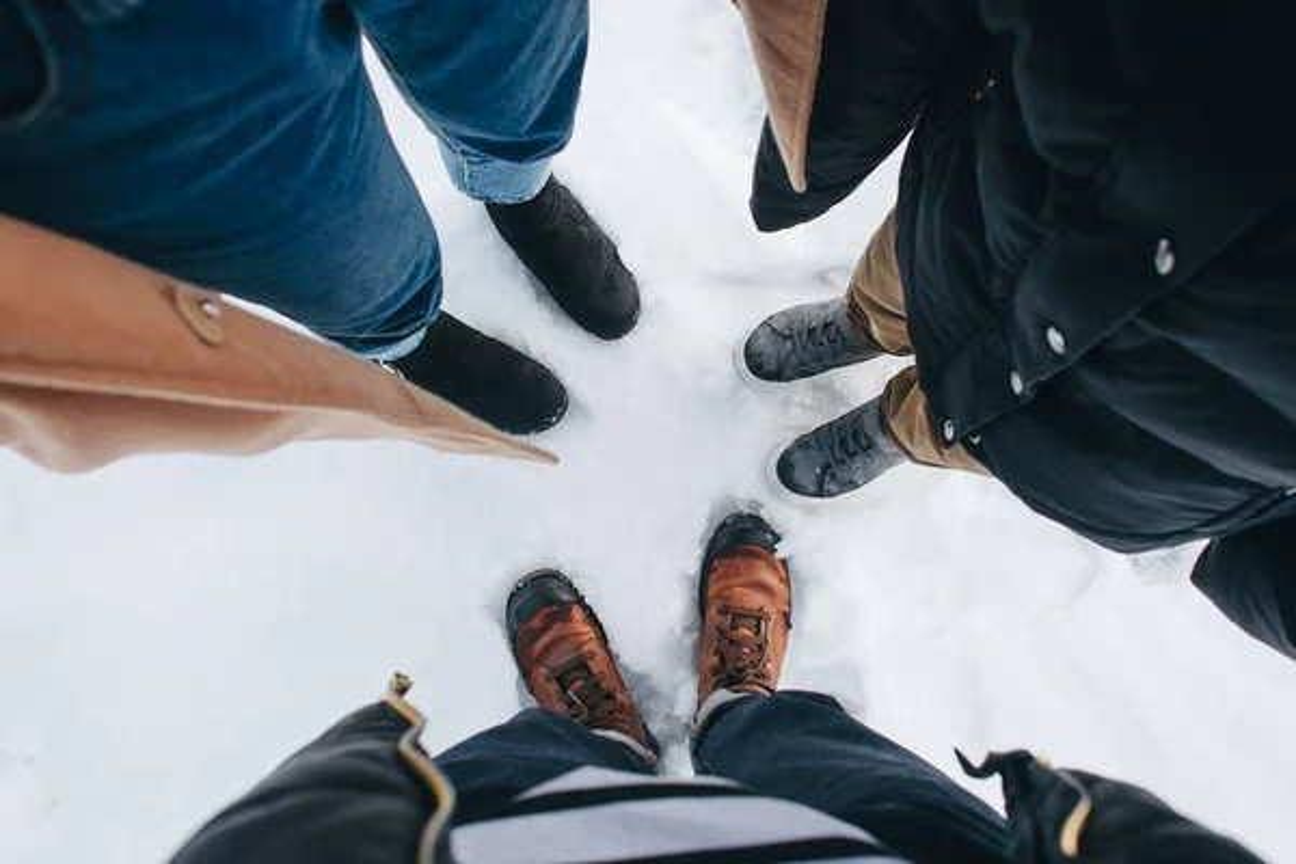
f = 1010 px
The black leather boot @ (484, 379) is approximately 0.10 m in width.
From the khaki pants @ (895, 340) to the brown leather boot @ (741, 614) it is 0.41 m.
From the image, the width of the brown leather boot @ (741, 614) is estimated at 0.12 m.
